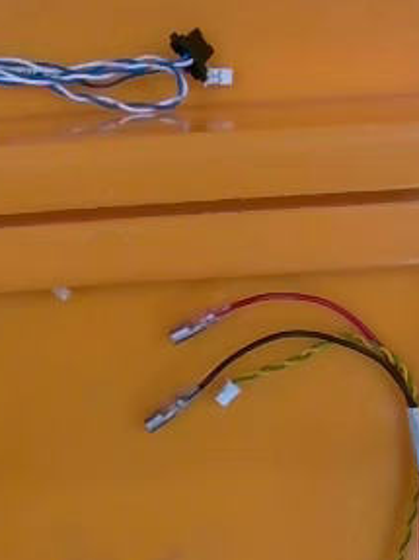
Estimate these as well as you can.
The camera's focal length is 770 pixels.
If you measured from the camera, how much farther would the point at <26, 43> be than the point at <195, 157>? Use mm. Number only. 49
Estimate the true distance between the point at <108, 221> and the point at <26, 43>. Use mm. Number only. 79
Depth to the point at <250, 225>, please. Use mm. Number only. 180
I'm wondering how far the point at <195, 157> is from the point at <367, 467>. Use mm. Number only. 143
